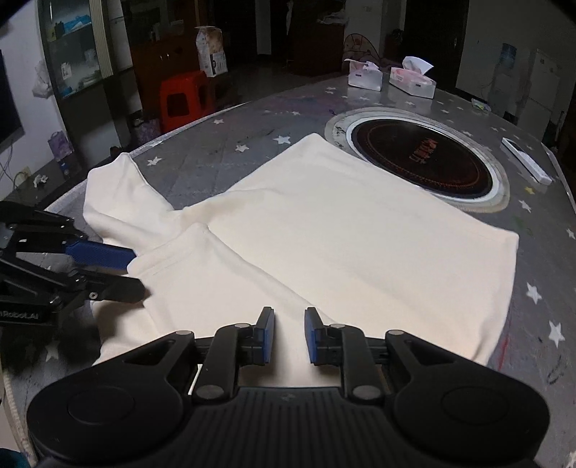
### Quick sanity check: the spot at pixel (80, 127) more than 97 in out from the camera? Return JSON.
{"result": false}

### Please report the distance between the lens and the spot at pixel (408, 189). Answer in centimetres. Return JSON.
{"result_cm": 26.6}

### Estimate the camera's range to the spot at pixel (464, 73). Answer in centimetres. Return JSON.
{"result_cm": 292.1}

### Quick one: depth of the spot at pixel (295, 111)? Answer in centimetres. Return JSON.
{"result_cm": 43.3}

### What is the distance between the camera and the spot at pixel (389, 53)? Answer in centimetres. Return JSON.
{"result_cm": 306.0}

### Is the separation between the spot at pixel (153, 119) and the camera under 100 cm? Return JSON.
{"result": false}

